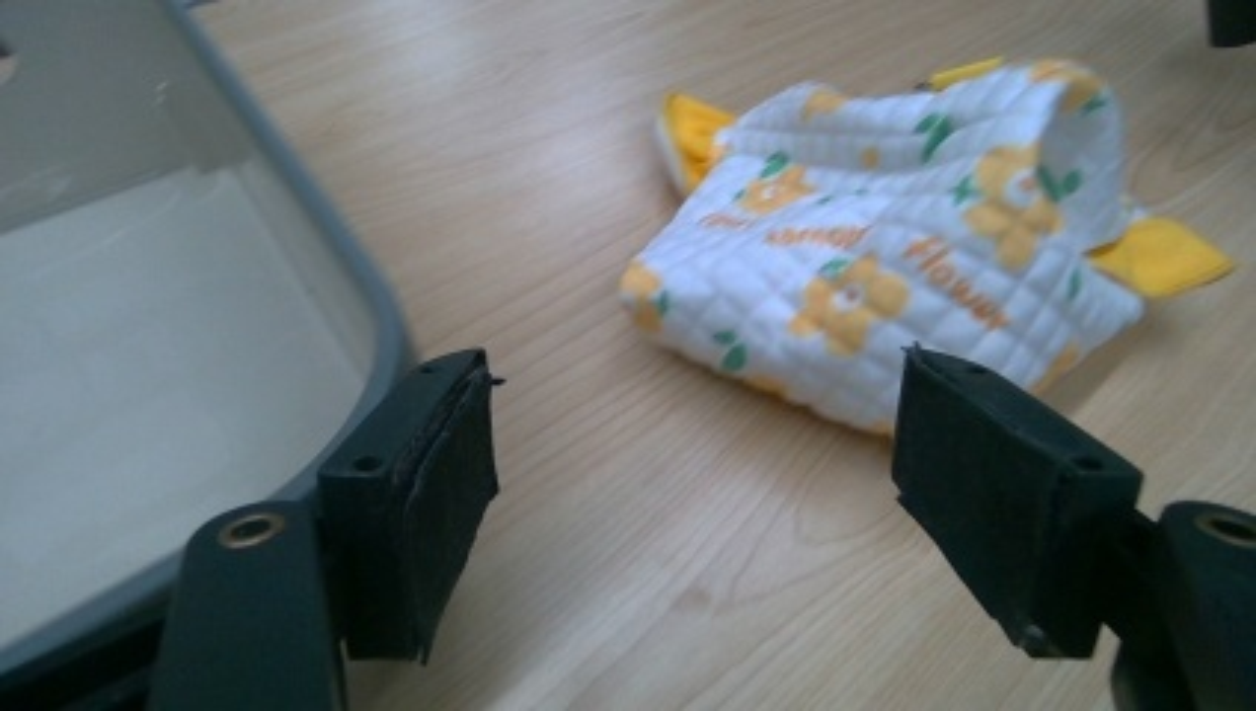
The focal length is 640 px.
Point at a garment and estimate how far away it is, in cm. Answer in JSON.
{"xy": [890, 253], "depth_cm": 16.4}
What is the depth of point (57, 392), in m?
0.211
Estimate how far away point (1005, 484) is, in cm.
7.6
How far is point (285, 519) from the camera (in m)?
0.067
